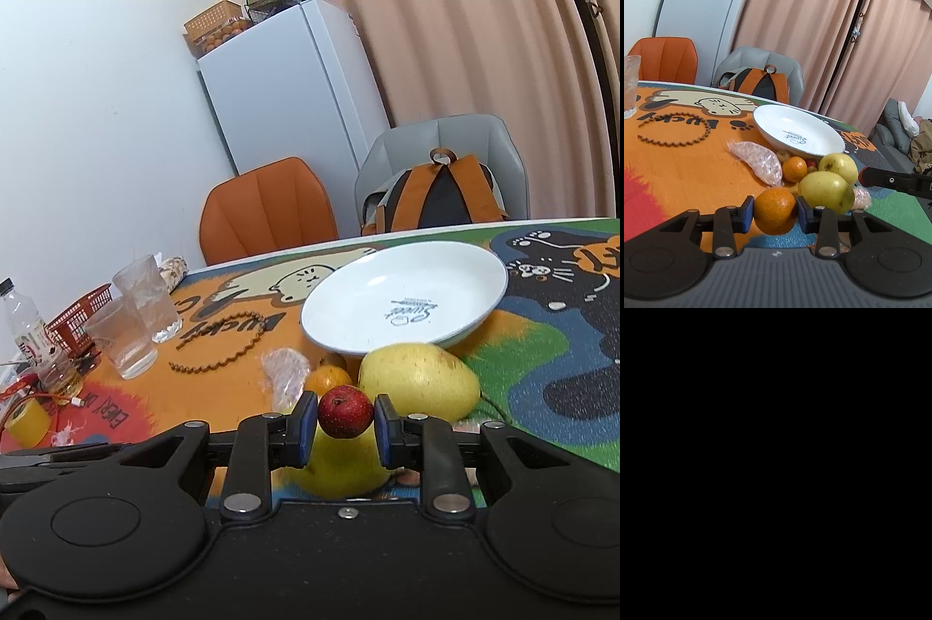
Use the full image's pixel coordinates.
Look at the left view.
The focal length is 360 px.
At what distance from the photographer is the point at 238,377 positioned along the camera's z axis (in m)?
0.37

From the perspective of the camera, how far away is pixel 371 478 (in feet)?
0.59

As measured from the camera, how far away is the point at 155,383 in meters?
0.43

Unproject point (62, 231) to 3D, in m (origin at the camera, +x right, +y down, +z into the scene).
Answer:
(-0.680, -0.209, 0.778)

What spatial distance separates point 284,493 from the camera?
0.22m

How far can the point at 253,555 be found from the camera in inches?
1.76

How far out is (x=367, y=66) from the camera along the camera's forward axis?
123.8cm

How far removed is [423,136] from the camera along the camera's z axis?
855 mm

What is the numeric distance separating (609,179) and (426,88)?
0.88 metres

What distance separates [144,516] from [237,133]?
55.16 inches

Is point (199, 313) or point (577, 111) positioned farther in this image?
point (577, 111)

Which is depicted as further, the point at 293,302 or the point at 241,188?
the point at 241,188

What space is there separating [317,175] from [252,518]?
1.25 metres

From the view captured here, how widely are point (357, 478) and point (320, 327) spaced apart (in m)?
0.18

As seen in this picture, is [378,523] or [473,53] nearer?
[378,523]

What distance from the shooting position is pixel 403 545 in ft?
0.15

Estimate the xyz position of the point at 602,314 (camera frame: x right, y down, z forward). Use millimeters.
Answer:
(261, 3, 241)
